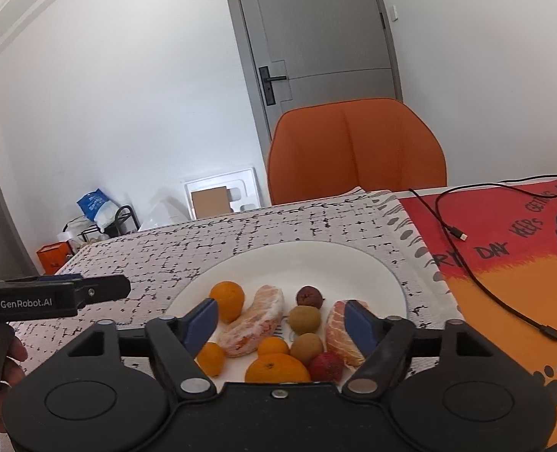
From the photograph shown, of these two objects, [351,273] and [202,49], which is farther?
[202,49]

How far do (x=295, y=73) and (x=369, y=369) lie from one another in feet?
5.374

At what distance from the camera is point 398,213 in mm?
369

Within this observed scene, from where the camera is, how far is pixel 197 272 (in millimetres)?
353

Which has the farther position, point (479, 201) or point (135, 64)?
point (135, 64)

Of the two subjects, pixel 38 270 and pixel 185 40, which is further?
pixel 38 270

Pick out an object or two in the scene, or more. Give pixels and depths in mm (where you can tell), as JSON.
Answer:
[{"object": "orange chair", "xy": [356, 151], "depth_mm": 730}, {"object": "grey door", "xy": [325, 40], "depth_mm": 1336}, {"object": "plate", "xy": [310, 258], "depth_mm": 286}, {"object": "black cable", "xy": [474, 274]}]

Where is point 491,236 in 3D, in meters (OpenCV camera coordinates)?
(0.277, 0.010, 0.294)

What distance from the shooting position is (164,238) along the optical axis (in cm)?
49.2

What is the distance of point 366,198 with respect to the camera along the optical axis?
45.1cm

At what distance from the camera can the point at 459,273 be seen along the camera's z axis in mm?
256

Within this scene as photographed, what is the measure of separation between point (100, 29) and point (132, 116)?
74.0 cm

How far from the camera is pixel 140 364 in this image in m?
0.210

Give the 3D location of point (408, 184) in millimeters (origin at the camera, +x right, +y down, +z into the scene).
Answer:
(341, -111, 689)

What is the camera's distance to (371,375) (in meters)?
0.059

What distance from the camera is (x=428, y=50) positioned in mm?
956

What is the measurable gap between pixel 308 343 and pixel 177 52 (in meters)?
1.777

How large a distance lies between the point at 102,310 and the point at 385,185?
2.295ft
